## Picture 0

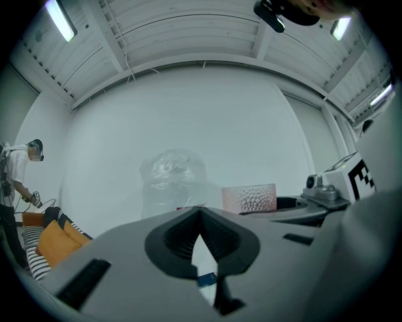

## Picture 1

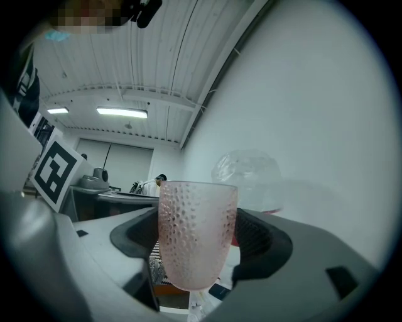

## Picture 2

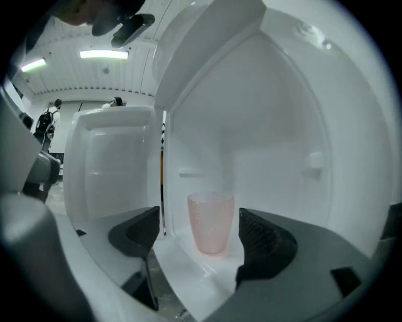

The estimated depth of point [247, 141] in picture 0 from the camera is 64.1 cm.
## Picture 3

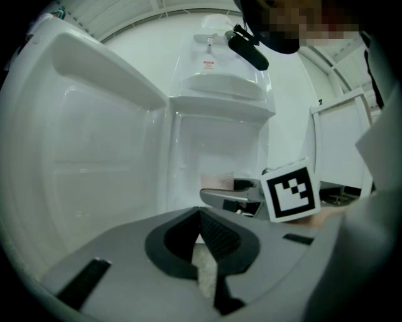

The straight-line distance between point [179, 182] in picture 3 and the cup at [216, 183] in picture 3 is 13.5 cm.
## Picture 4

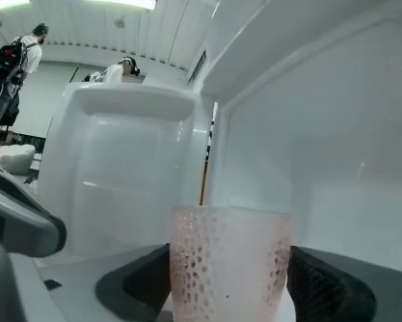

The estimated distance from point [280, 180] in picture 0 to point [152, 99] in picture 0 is 136.2 cm.
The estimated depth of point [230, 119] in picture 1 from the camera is 86.6 cm.
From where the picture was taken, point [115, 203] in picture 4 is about 24.1 cm away.
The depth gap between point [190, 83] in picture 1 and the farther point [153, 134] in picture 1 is 159.5 cm.
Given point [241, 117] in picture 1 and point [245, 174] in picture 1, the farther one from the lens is point [241, 117] in picture 1.
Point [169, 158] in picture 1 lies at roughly 325.3 cm from the camera.
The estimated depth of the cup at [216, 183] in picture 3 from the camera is 19.0 cm.
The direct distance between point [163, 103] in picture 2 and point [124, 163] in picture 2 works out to 18.4 cm.
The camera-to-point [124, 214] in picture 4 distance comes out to 23.8 cm.
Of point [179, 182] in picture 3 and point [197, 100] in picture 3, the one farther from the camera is point [179, 182] in picture 3.
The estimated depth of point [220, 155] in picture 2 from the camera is 26.4 cm.
